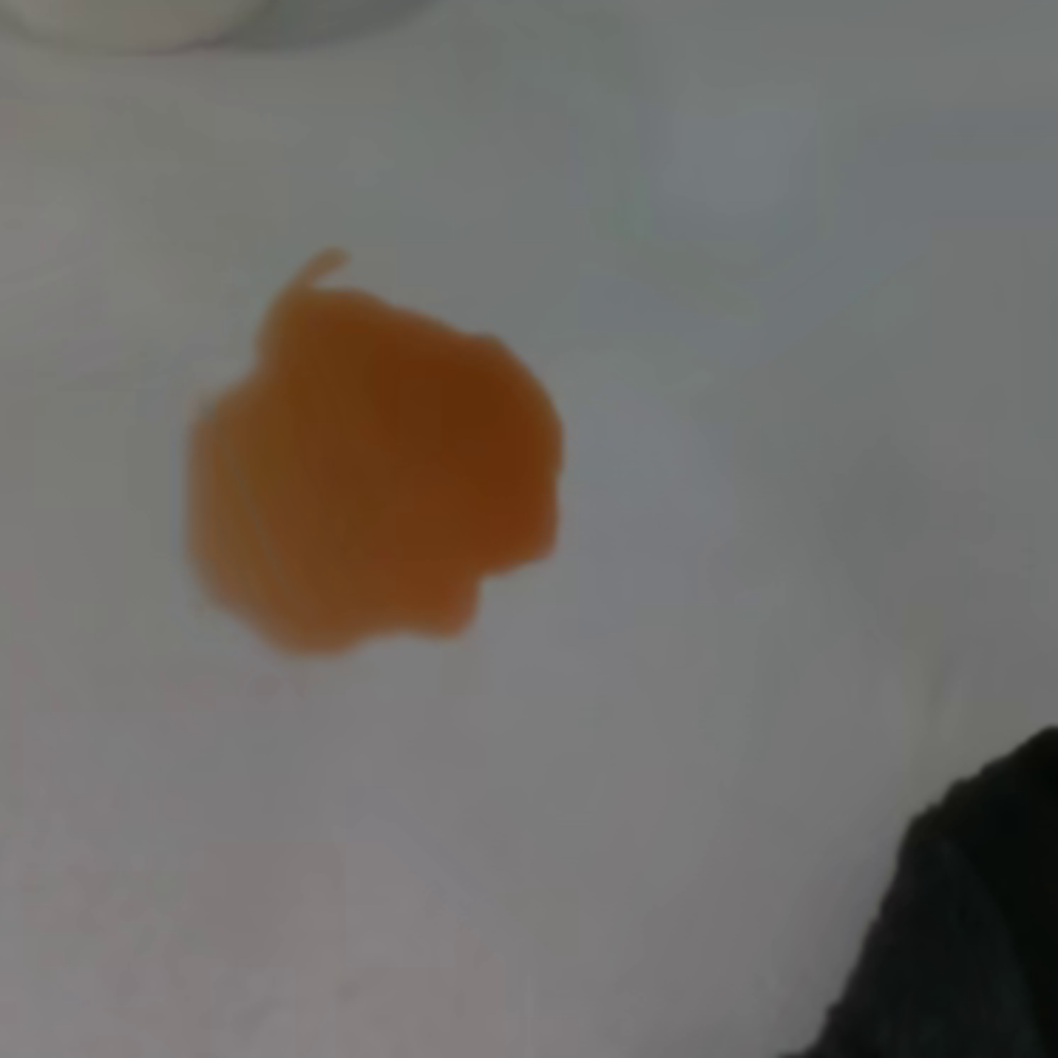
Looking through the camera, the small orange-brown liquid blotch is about 0.249 m away.
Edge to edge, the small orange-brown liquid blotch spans 0.049 m.
